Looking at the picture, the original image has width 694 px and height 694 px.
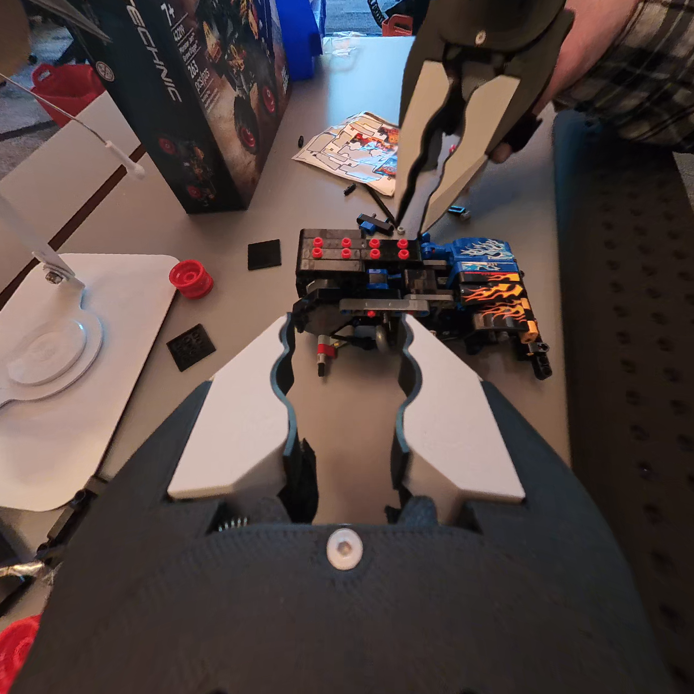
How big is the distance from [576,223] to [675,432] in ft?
0.581

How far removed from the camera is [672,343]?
0.193 metres

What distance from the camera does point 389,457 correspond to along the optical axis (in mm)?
196

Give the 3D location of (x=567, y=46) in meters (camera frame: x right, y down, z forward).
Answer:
(0.144, -0.197, 0.191)

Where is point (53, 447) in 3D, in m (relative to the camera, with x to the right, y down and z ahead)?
(-0.216, 0.074, 0.214)

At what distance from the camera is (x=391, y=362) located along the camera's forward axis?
0.742 ft

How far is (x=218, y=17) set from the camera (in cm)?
24.8

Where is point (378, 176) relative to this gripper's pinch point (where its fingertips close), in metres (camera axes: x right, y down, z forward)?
(0.034, -0.169, 0.163)

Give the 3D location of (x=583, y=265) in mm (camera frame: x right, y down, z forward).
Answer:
(188, -65, 231)

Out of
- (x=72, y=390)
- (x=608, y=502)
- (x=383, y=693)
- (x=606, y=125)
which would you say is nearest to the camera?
(x=383, y=693)

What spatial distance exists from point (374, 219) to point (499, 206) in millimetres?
126

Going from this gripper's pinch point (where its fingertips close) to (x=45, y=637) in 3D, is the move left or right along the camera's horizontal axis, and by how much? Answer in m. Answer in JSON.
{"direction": "left", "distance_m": 0.045}

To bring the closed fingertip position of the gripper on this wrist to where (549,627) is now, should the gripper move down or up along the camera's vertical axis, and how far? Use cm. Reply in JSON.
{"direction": "down", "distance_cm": 5.5}

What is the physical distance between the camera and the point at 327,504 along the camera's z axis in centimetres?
18.6

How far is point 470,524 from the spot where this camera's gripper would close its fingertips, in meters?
0.109

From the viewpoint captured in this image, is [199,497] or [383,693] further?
[199,497]

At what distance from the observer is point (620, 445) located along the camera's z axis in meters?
0.170

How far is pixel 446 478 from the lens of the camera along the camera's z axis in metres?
0.064

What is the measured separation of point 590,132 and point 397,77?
275mm

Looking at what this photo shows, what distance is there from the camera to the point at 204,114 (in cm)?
24.0

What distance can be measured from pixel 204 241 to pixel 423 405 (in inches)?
12.12

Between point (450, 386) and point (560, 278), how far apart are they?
227 mm

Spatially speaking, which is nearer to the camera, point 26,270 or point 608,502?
point 608,502

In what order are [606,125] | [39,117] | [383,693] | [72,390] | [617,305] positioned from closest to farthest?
[383,693], [617,305], [72,390], [606,125], [39,117]

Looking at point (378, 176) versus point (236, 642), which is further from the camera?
point (378, 176)

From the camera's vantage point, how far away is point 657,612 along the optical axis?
0.448 ft

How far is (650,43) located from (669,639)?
1.179ft
